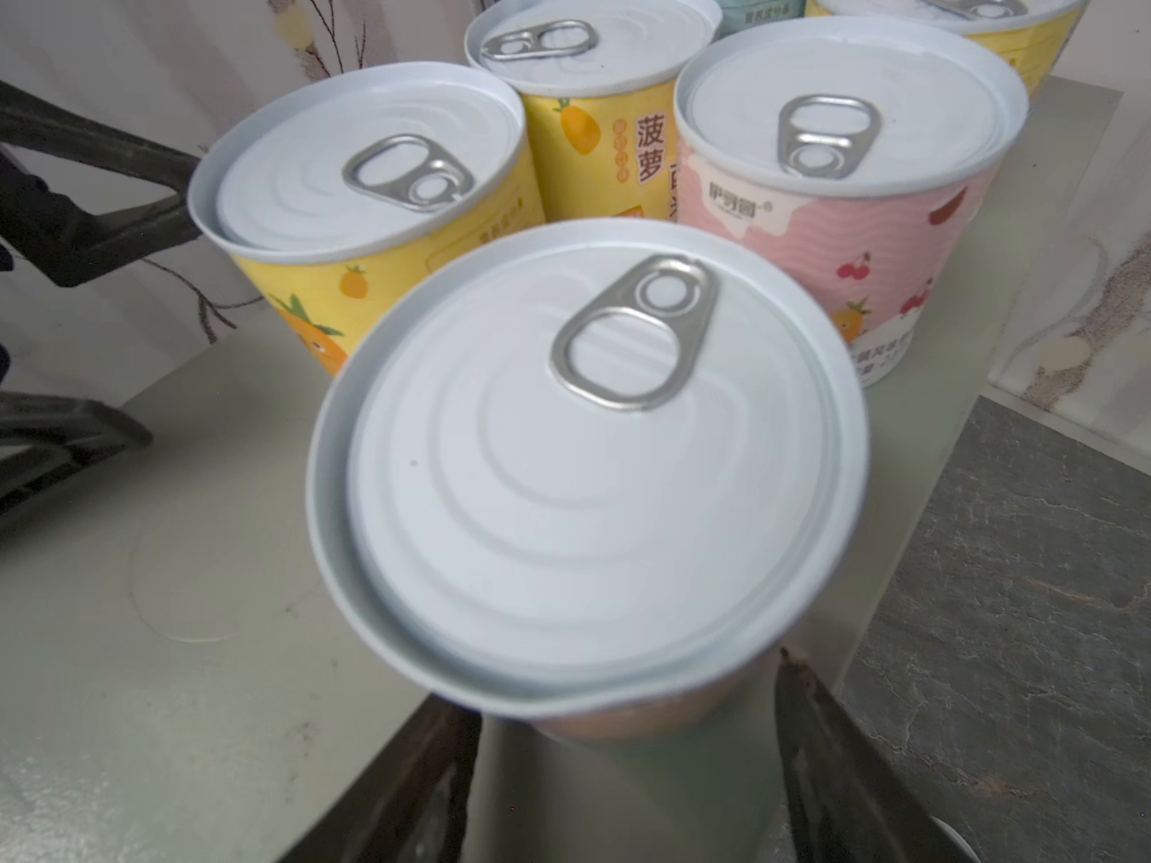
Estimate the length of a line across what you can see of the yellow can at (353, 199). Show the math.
Real size ≈ 7.6 cm
Edge pixels: (248, 276), (509, 87)
Apparent size = √((509 − 248)² + (276 − 87)²) = 322 px
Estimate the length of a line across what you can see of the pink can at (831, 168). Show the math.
Real size ≈ 7.4 cm
Edge pixels: (677, 88), (960, 235)
Apparent size = √((960 − 677)² + (235 − 88)²) = 319 px
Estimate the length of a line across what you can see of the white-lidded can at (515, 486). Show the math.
Real size ≈ 7.7 cm
Edge pixels: (312, 539), (861, 398)
Apparent size = √((861 − 312)² + (539 − 398)²) = 567 px
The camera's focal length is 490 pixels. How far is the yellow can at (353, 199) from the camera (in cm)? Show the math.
Depth = focal length × real size / apparent size = 490 × 7.6 / 322 = 11.6 cm
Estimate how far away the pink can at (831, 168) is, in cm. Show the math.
Depth = focal length × real size / apparent size = 490 × 7.4 / 319 = 11.4 cm
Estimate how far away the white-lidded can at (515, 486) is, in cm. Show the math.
Depth = focal length × real size / apparent size = 490 × 7.7 / 567 = 6.7 cm
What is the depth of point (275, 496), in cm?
13.6
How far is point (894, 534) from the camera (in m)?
0.119
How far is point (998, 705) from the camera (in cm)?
39.4
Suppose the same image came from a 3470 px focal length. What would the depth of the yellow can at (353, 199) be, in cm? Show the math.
Depth = focal length × real size / apparent size = 3470 × 7.6 / 322 = 81.9 cm
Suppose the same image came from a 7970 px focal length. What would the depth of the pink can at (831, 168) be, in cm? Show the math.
Depth = focal length × real size / apparent size = 7970 × 7.4 / 319 = 184.9 cm
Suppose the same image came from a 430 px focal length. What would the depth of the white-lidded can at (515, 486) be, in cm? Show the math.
Depth = focal length × real size / apparent size = 430 × 7.7 / 567 = 5.8 cm
